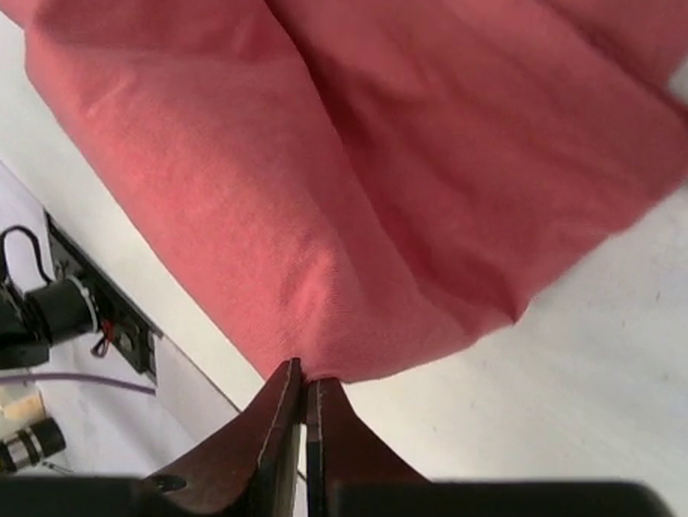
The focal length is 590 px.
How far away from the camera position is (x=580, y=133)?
203 millimetres

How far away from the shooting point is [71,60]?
20.1 centimetres

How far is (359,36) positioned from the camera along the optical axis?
0.243m

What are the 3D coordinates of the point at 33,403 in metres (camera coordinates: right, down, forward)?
(-0.546, 0.255, 1.001)

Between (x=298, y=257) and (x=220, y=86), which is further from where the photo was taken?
(x=220, y=86)

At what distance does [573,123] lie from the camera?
203mm

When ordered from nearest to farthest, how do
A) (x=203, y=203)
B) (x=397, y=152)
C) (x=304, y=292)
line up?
(x=304, y=292)
(x=203, y=203)
(x=397, y=152)

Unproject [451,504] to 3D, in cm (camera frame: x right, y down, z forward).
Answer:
(0.6, 1.4, 3.3)

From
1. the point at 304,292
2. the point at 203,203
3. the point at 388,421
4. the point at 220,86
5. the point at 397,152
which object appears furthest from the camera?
the point at 388,421

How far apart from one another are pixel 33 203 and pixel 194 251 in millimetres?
593

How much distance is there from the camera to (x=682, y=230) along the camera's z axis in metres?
0.194

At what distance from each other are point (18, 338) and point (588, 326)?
0.509m

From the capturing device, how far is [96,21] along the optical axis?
8.10 inches

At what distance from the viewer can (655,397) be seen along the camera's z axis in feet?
0.712

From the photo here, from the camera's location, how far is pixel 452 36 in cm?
22.2

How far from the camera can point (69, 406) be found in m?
0.907

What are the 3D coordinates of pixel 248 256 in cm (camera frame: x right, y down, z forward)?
(-2.7, 0.0, 16.4)

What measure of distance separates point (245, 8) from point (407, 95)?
2.73 inches

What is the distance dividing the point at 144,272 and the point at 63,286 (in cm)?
13.2

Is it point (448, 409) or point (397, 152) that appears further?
point (448, 409)

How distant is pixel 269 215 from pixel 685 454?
0.178 meters

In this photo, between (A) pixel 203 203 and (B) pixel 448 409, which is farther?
(B) pixel 448 409

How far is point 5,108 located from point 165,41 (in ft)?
1.781
